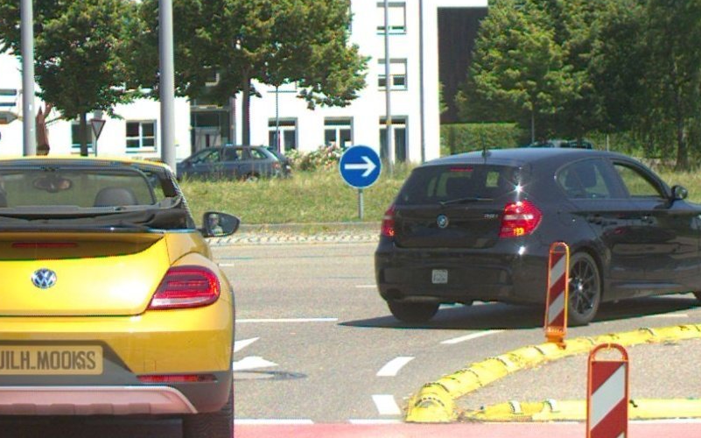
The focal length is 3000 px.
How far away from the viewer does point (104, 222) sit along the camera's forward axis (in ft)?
45.3

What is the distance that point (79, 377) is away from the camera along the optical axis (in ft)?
43.7

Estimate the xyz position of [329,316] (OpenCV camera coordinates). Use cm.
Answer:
(-18, 83, 2572)

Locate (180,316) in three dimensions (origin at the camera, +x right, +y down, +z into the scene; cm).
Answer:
(-76, 44, 1350)

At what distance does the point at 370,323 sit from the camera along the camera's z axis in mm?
25063

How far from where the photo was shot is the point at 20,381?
13.4m

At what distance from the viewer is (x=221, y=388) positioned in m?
13.5

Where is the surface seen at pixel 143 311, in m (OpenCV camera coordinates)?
(-0.92, 0.41, 13.42)

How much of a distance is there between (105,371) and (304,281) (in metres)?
17.3

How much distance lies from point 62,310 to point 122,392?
1.49 ft

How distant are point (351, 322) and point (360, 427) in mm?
8896

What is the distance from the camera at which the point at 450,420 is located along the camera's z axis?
52.8ft

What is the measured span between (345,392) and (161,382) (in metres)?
5.09

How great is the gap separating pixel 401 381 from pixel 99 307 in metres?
5.80

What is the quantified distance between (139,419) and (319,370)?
6430mm

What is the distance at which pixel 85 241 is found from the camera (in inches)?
530

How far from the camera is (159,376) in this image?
1335 cm

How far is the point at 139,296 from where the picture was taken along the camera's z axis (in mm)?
13481
